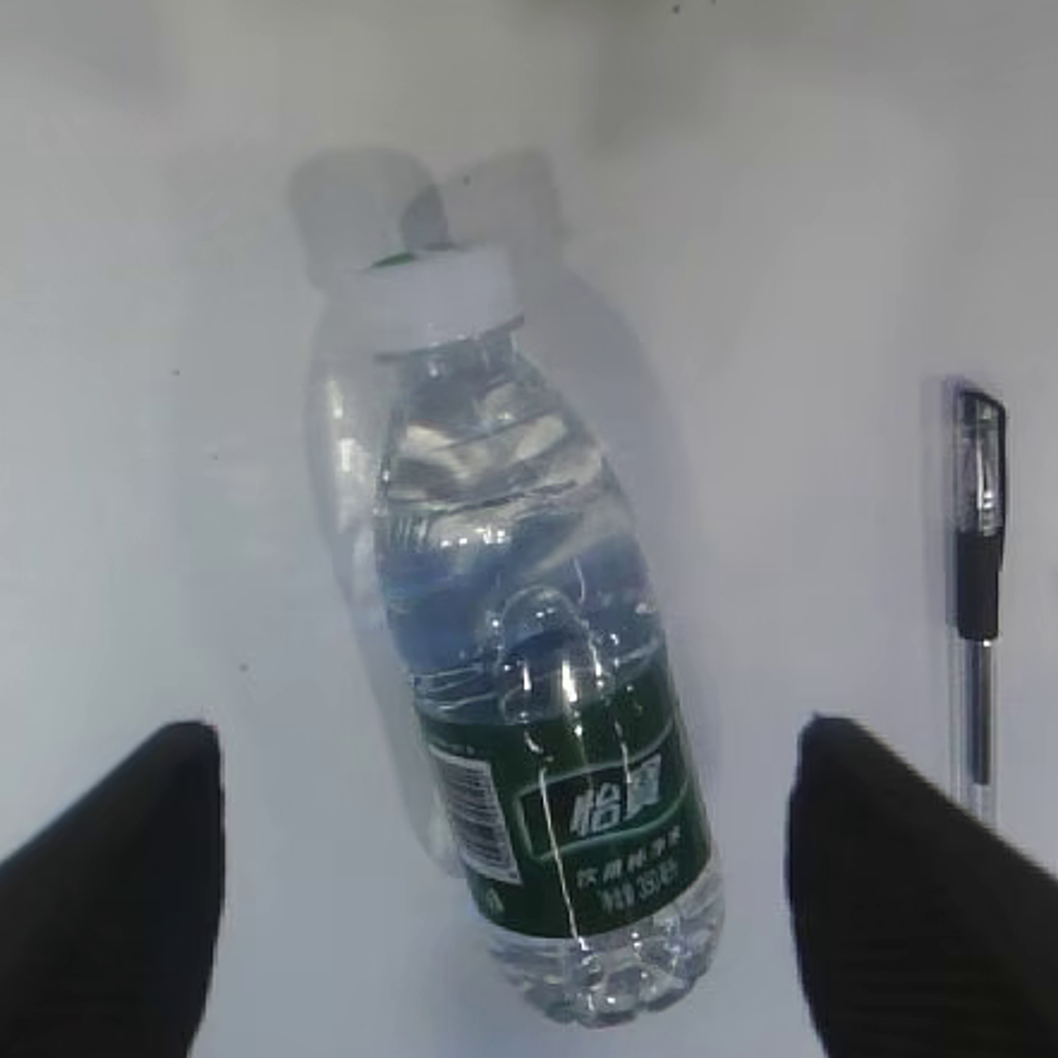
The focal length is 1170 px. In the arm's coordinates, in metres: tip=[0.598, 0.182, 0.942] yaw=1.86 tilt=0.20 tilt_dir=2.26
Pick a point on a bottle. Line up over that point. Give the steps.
Bottle: pixel (523, 752)
Spot straight below the gripper: (386, 461)
Offset right in the picture ≈ 0.026 m
Offset up in the picture ≈ -0.058 m
Picture right, in the arm's axes = (cos(yaw), sin(yaw)) = (cos(1.86), sin(1.86)) = (-0.285, 0.958)
Picture up, in the arm's axes = (-sin(yaw), cos(yaw)) = (-0.958, -0.285)
Move = offset right × picture right + offset up × picture up = 0.026 × (-0.285, 0.958) + (-0.058) × (-0.958, -0.285) = (0.048, 0.041) m
Goal = tip + move = (0.598, 0.182) + (0.048, 0.041) = (0.646, 0.223) m
Length of the move = √(0.048² + 0.041²) = 0.063 m
Already lined up (within 0.02 m)? 0.063 ≥ 0.02, so no
